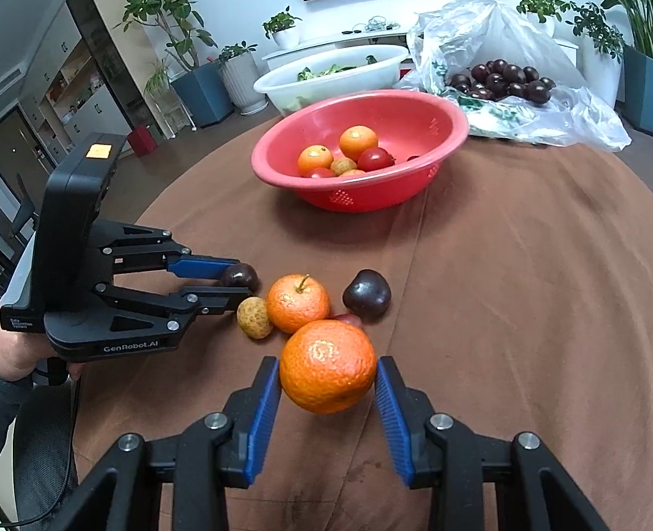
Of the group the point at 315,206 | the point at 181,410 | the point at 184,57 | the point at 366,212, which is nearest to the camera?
the point at 181,410

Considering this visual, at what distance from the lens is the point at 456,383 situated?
0.143 metres

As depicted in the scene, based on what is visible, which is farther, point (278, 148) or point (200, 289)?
point (278, 148)

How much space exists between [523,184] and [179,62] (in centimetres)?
271.8

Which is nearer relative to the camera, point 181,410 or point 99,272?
point 99,272

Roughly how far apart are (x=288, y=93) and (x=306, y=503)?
403 millimetres

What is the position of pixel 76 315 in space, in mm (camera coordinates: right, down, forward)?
(-135, 24, 120)

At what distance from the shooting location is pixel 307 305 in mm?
172

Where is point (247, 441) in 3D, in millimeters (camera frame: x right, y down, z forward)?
(-21, 46, 68)

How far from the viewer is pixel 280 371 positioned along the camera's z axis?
117 mm

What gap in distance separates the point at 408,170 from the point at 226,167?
0.999ft

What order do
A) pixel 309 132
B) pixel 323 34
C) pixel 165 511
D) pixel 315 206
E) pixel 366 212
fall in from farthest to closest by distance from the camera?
pixel 323 34 → pixel 309 132 → pixel 315 206 → pixel 366 212 → pixel 165 511

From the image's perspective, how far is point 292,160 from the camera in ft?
0.966

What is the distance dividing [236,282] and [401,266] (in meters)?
0.119

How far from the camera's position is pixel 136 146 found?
2484mm

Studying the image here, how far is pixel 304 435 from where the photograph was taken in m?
0.146

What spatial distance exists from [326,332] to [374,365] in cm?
2.4

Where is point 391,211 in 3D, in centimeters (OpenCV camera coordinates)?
(5.4, -4.6, 24.4)

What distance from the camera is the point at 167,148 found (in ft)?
7.748

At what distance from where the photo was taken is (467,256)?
0.638 ft

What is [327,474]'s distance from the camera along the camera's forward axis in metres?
0.128

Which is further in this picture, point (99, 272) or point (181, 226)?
point (181, 226)

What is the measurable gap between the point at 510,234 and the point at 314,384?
0.183m
